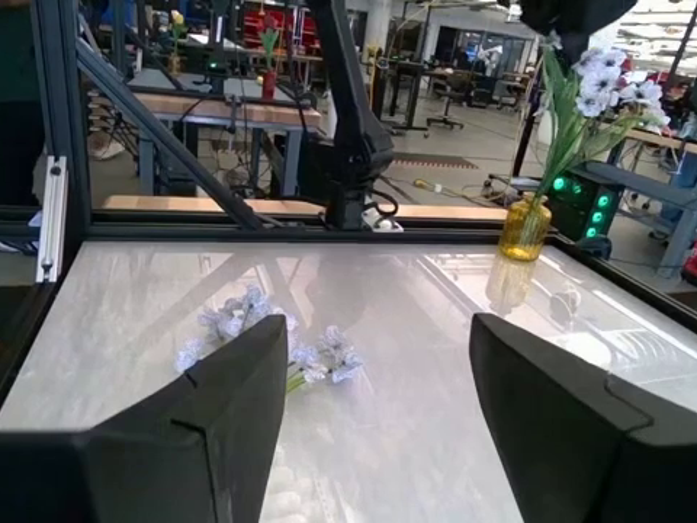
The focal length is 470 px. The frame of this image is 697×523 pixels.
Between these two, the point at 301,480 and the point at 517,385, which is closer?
the point at 517,385

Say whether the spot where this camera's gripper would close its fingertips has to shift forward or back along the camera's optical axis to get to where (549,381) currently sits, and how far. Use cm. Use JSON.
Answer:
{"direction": "back", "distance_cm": 3.6}

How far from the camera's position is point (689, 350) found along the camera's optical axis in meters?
0.547

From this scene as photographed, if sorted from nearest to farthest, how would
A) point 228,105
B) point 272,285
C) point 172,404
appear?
point 172,404 < point 272,285 < point 228,105

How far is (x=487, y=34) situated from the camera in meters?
4.871

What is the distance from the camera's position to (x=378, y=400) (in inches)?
15.55

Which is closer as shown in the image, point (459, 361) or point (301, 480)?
point (301, 480)

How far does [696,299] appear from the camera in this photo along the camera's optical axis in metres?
2.821

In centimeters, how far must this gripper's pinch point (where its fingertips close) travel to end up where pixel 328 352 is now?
31.6

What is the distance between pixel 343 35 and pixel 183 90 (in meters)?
1.380

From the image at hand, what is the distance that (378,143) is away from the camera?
0.631 metres

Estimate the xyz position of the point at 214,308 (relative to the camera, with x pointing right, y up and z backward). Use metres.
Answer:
(-0.140, -0.049, -0.485)

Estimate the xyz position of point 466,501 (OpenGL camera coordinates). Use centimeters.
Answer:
(7.9, -16.1, -31.7)

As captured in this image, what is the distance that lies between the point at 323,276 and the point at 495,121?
5547 mm

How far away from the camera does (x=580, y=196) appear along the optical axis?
345.2cm

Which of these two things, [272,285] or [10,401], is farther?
[272,285]

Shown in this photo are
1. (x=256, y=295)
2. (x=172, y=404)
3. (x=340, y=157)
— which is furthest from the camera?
(x=340, y=157)

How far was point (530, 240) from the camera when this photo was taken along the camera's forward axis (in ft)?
2.342

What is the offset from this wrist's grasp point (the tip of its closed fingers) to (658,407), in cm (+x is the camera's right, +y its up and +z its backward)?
(3.5, -0.2, 4.5)

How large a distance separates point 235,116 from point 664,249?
3.178 meters

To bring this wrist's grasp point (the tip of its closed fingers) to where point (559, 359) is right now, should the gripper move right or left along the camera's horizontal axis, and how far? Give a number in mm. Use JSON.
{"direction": "right", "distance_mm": 29}

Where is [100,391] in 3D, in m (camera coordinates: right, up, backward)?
(-0.192, -0.101, -0.357)

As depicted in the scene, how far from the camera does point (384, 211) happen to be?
2.454ft

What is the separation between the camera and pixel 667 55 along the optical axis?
3.735m

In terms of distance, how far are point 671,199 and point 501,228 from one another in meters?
2.970

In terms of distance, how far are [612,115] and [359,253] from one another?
359 millimetres

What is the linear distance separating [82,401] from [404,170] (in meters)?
4.450
